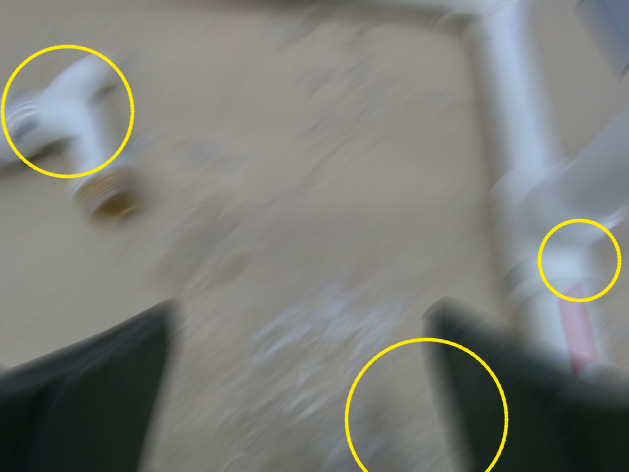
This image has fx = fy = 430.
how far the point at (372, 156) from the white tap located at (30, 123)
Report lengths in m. 0.181
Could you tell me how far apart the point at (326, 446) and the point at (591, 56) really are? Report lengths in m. 0.316
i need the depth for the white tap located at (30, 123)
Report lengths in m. 0.212
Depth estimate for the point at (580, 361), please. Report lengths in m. 0.169
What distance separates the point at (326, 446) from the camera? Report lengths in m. 0.174
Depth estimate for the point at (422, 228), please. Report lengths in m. 0.226
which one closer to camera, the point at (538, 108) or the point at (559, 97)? point at (538, 108)
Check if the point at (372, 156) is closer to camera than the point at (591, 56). Yes
